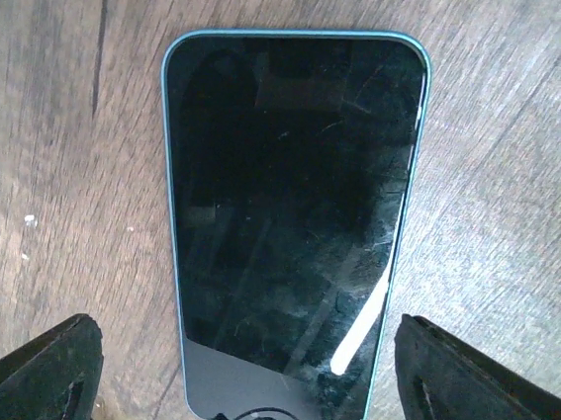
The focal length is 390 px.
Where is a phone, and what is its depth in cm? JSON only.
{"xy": [294, 126], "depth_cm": 11.1}
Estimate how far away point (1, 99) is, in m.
0.124
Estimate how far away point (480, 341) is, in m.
0.137
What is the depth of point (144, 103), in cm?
11.8
